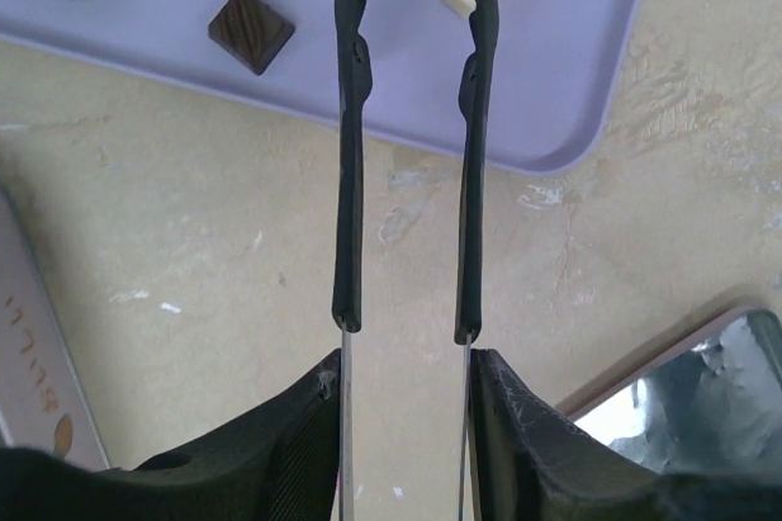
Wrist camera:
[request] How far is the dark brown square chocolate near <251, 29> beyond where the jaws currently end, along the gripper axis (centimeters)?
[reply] 14
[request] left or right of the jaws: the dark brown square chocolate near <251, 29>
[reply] left
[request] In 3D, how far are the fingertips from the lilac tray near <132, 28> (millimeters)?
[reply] 195
